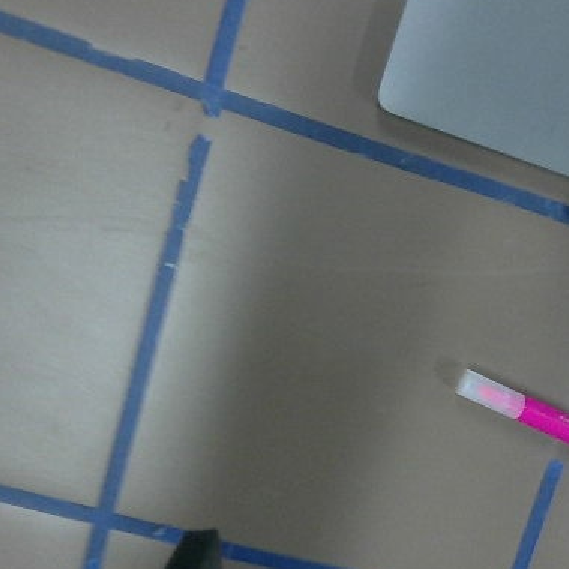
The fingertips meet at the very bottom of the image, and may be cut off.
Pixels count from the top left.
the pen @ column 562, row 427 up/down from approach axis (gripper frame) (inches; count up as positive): -2
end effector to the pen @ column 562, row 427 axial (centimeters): 26
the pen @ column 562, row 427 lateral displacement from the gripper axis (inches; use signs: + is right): +4
